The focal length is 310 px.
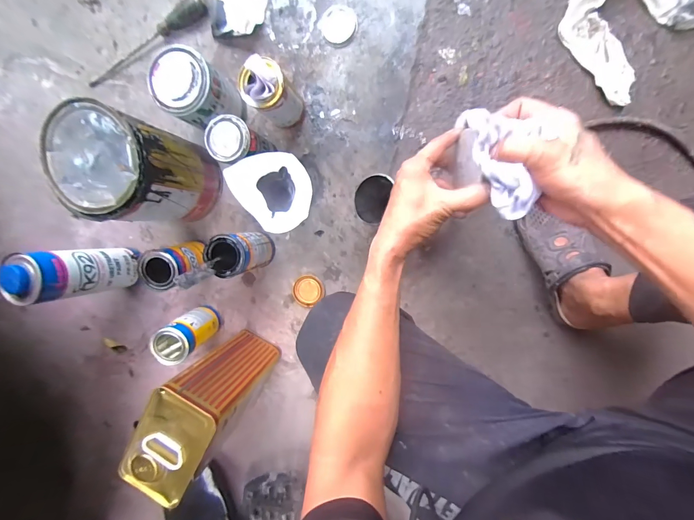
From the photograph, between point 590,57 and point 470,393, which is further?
point 590,57

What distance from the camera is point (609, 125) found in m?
0.54

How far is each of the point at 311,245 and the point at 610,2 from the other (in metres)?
0.67

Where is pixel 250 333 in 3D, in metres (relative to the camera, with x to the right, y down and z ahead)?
(-0.205, 0.155, 0.658)

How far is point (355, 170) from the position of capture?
0.60 meters

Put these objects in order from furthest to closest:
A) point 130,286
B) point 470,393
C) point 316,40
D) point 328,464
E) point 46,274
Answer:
point 130,286 → point 316,40 → point 46,274 → point 470,393 → point 328,464

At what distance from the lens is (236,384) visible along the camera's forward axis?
506 mm

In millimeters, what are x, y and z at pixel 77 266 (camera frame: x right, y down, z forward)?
(-457, 11, 528)

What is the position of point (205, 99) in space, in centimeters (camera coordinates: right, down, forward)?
(-22.4, -25.4, 49.2)

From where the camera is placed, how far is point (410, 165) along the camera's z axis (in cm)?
34.7

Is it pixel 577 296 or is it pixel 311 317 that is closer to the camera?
pixel 311 317

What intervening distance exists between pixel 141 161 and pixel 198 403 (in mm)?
341

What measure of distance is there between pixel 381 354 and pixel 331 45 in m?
0.56

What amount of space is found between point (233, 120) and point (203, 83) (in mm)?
75

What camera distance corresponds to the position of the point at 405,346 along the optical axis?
1.284 ft

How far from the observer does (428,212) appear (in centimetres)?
33.6

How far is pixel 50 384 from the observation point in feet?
2.49

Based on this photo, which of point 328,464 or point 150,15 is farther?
point 150,15

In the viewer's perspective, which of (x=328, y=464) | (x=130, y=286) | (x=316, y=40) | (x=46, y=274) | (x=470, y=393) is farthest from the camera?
(x=130, y=286)

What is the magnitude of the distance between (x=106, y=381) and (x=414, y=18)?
39.48 inches

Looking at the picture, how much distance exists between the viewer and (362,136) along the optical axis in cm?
58.8

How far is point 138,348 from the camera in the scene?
0.70m

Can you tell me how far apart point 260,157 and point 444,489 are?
51.9cm
